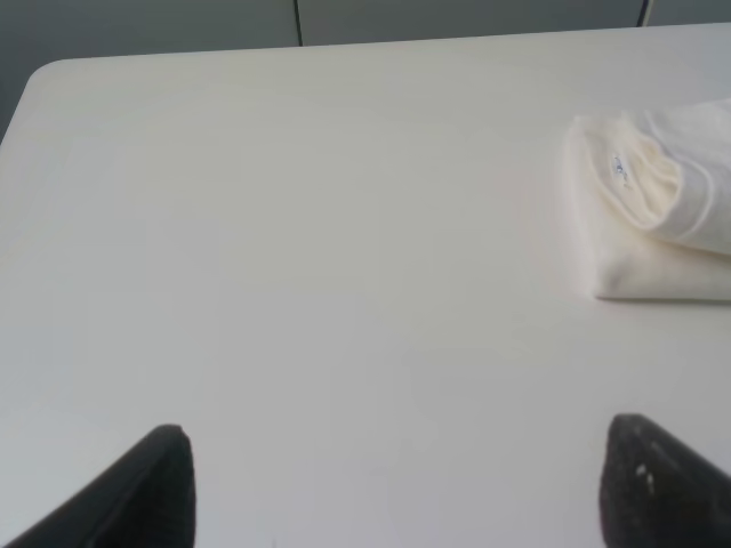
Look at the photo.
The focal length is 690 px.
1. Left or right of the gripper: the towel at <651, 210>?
Right
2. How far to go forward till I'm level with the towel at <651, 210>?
32.2 cm
